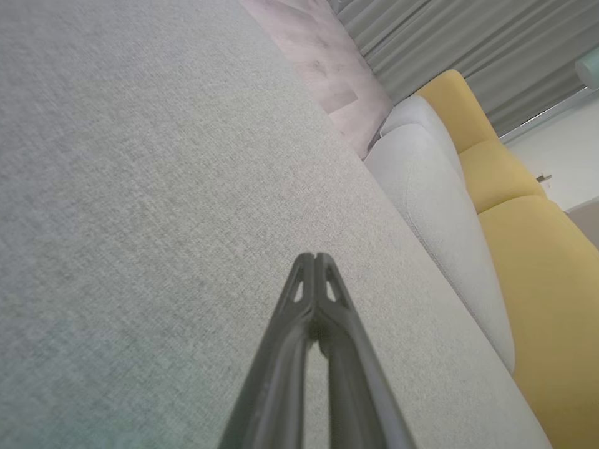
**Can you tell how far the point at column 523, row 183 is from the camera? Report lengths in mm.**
about 1512 millimetres

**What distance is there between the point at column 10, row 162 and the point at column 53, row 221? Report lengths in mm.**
about 27 millimetres

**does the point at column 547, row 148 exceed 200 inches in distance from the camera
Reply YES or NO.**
NO

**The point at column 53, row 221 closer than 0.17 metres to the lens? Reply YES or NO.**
YES

